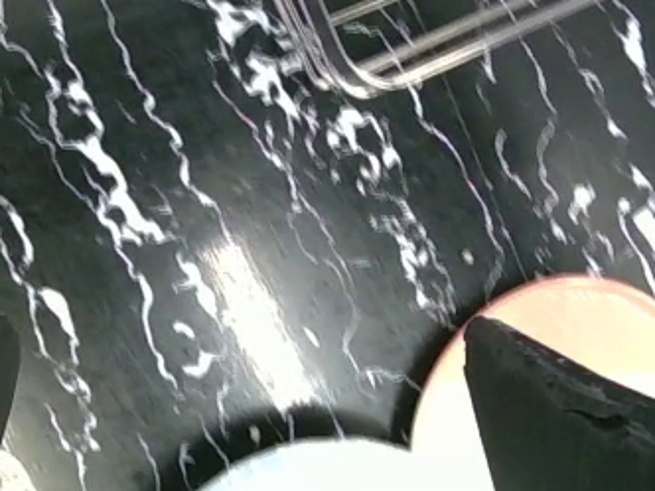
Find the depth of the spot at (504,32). 17.8 in
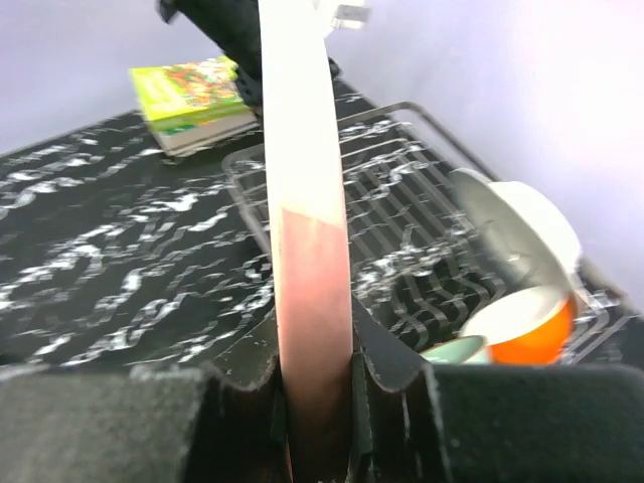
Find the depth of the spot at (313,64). 3.2 in
